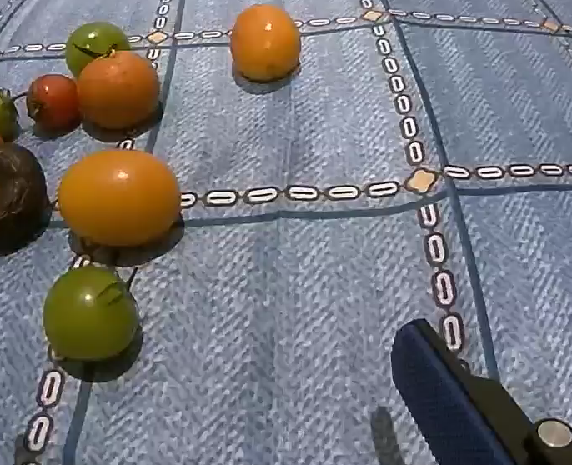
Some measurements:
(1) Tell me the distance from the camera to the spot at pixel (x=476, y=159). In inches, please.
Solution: 7.9in.
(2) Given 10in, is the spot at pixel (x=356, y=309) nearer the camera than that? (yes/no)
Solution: Yes.
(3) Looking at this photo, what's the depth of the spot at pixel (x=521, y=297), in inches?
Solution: 6.3in.
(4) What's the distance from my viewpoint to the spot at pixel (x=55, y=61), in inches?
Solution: 10.3in.
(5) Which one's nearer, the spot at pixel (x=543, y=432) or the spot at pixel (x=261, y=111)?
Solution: The spot at pixel (x=543, y=432).
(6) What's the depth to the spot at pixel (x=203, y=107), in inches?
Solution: 9.2in.
